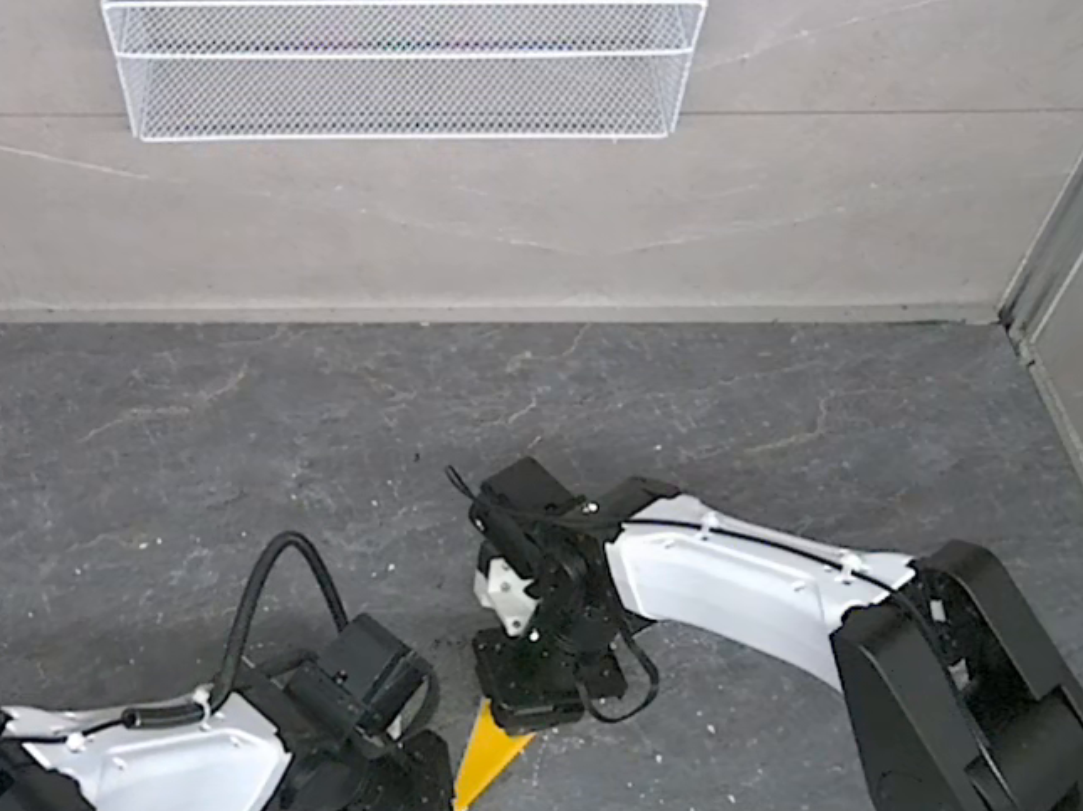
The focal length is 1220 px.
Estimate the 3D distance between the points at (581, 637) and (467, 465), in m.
0.326
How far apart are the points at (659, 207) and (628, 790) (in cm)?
55.4
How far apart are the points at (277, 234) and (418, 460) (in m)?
0.267
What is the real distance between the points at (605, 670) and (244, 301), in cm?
58.3
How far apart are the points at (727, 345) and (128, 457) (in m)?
0.598
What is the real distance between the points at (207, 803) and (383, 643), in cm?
16.2
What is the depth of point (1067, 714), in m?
0.556
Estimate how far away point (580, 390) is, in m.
1.181
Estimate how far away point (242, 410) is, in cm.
116.7
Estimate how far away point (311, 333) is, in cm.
122.7
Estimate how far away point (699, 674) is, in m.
0.984
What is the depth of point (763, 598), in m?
0.621
